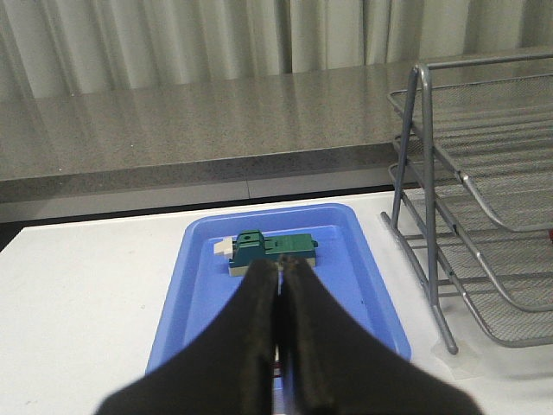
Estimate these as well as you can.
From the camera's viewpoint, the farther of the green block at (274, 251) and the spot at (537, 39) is the spot at (537, 39).
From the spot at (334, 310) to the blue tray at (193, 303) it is 48.8 cm.
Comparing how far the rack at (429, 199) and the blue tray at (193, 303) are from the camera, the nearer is the rack.
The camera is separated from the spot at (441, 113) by 62.6 cm.
